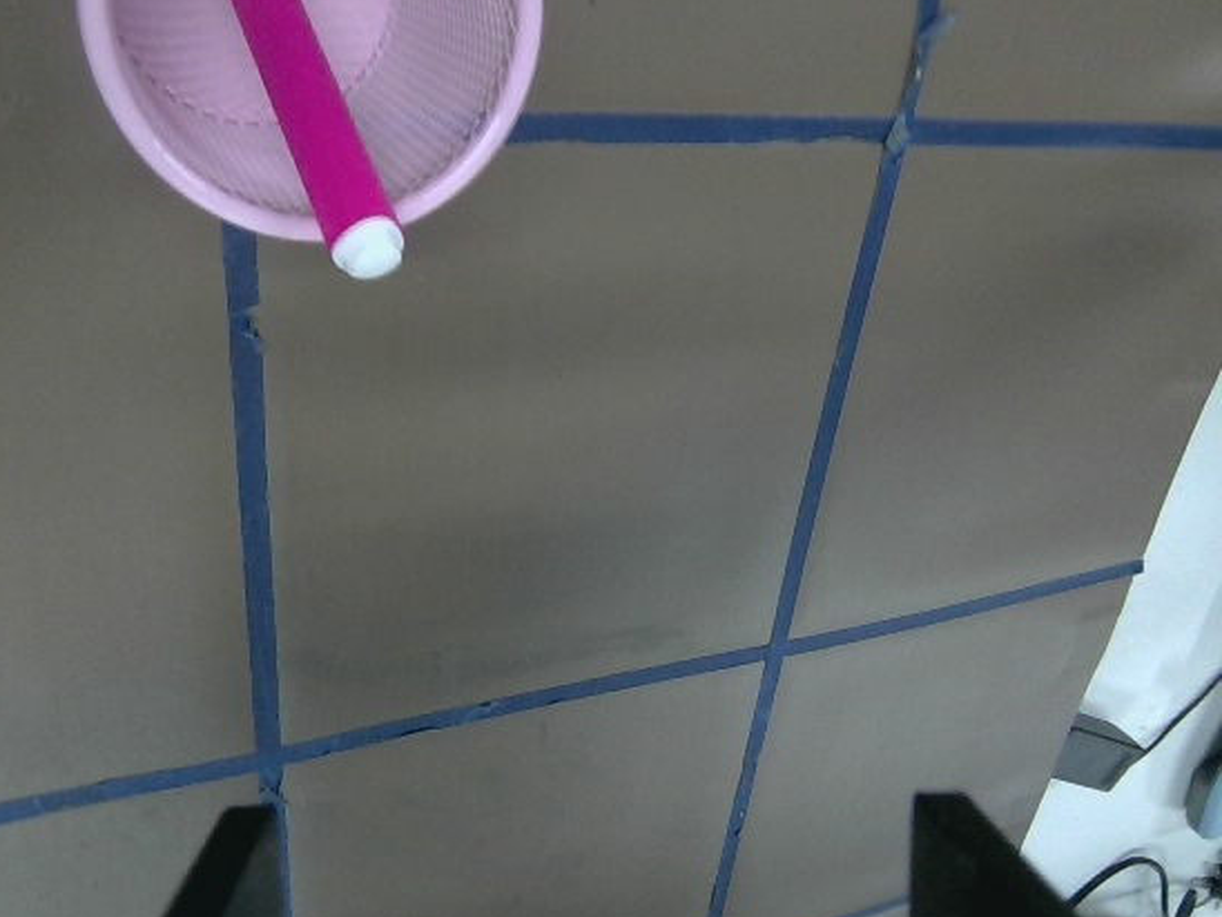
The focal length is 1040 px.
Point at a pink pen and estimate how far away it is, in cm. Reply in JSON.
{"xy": [362, 233], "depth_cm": 20.6}
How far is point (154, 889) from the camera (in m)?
0.424
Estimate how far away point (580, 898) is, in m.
0.532
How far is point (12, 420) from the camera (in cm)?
31.5
